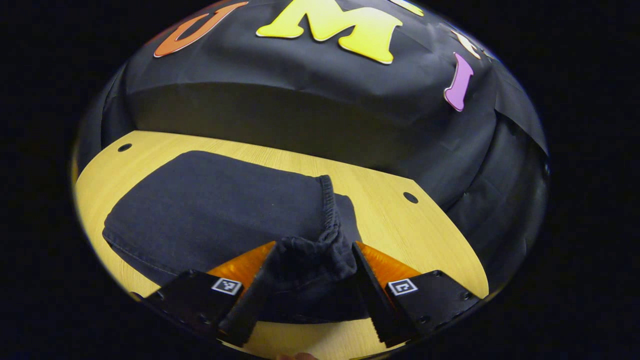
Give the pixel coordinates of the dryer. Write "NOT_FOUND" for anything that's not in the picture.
NOT_FOUND
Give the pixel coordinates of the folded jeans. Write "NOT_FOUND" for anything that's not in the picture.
x=220, y=209
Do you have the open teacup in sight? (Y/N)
N
